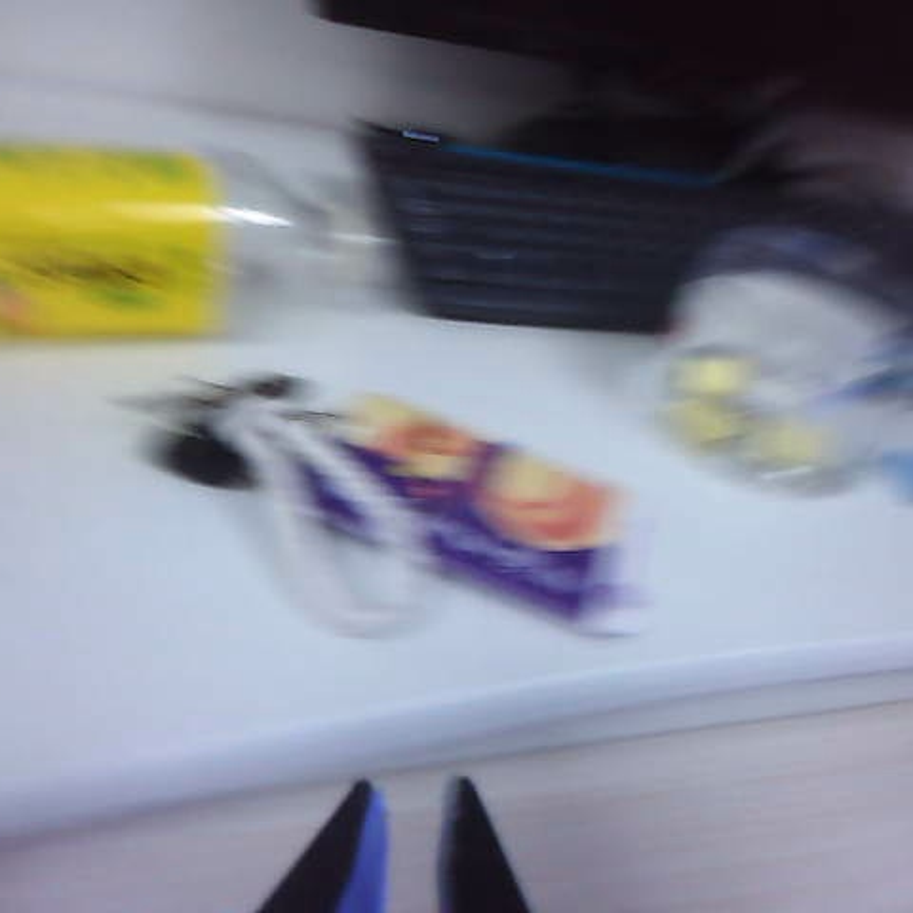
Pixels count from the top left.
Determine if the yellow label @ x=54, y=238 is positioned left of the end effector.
Yes.
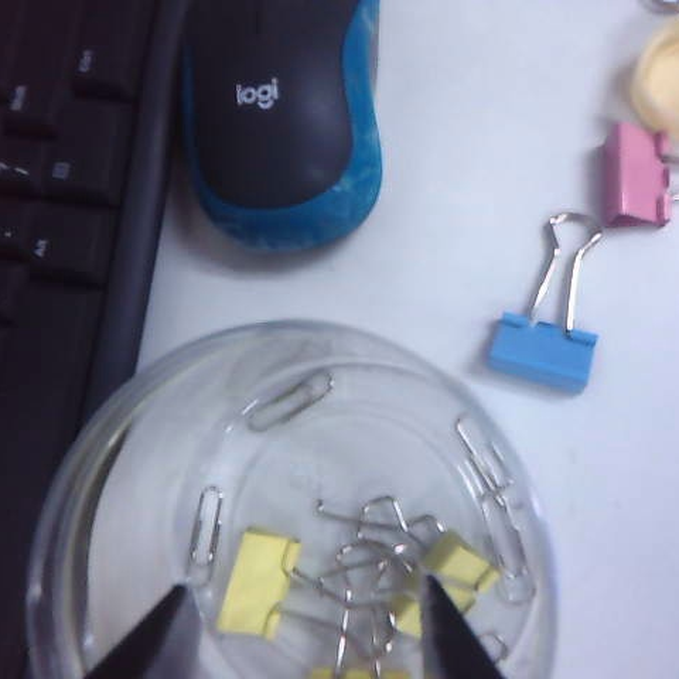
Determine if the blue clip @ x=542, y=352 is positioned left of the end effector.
No.
